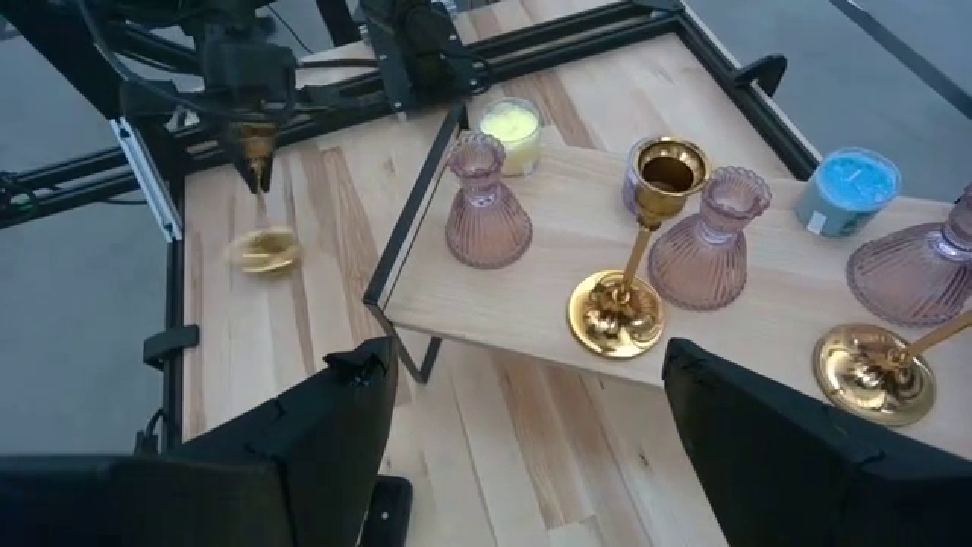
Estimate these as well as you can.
[request] Could you estimate how far the shiny gold stemmed holder at column 615, row 313 is from the fingertips of the gripper (mm)?
[reply] roughly 247 millimeters
